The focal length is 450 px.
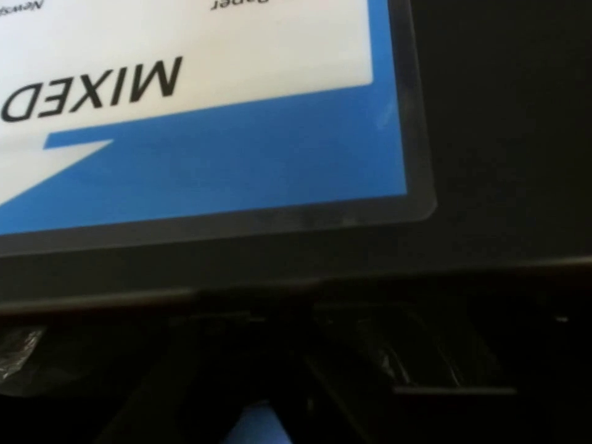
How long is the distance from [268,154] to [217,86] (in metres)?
0.035

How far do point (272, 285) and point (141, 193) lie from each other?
0.052 meters

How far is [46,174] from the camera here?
0.149 metres

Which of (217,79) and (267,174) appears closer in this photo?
(267,174)

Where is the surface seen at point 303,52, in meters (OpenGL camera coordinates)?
(0.002, 0.054, -0.145)

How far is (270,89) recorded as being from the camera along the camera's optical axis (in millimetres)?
141

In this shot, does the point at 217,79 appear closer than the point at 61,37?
Yes

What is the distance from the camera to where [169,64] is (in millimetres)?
159

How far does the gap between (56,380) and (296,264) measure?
0.349 meters

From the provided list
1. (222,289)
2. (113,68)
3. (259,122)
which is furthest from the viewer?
(113,68)

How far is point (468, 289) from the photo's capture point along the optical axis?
0.343 ft

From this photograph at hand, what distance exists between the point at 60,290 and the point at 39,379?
0.288m

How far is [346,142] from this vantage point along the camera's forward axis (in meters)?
0.125

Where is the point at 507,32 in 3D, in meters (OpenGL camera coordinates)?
(0.061, 0.055, -0.129)

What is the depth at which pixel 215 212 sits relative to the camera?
4.95 inches

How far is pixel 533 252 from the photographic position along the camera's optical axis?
100 millimetres

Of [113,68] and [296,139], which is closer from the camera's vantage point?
[296,139]

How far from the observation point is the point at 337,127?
0.128m

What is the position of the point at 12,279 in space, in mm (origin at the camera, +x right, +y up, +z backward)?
(-82, -17, -134)

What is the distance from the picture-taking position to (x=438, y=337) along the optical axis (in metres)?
0.457

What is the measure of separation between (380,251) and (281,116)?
0.053 m

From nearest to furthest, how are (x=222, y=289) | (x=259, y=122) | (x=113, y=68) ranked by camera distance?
(x=222, y=289)
(x=259, y=122)
(x=113, y=68)

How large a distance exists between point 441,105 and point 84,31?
0.142m
